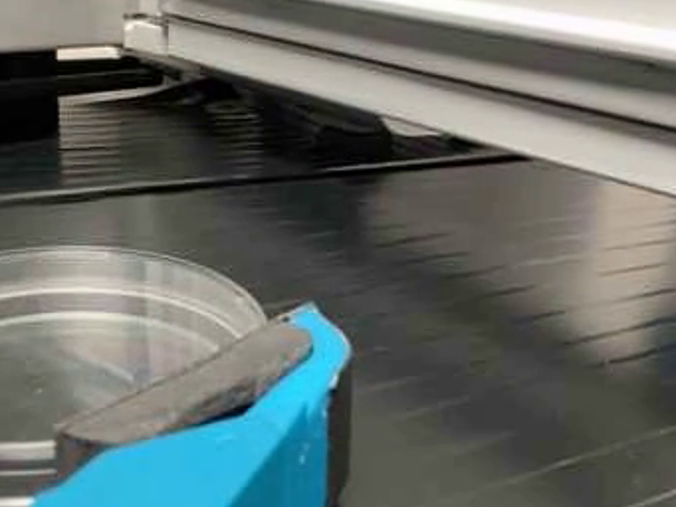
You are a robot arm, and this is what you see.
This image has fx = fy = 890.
Operator: Please compute the straight-line distance between the petri dish located at (x=24, y=357) and the spot at (x=304, y=52). Reply in plain English.
Robot: Around 20 centimetres.
Operator: Let me know how far beyond the petri dish located at (x=24, y=357) the spot at (x=447, y=238) sits along the viewing direction. Reply in plain English.
Robot: Something like 12 centimetres.
Operator: I'm wondering how far the spot at (x=274, y=74) is from the spot at (x=238, y=46). Reply in plain English.
Robot: About 3 centimetres apart.
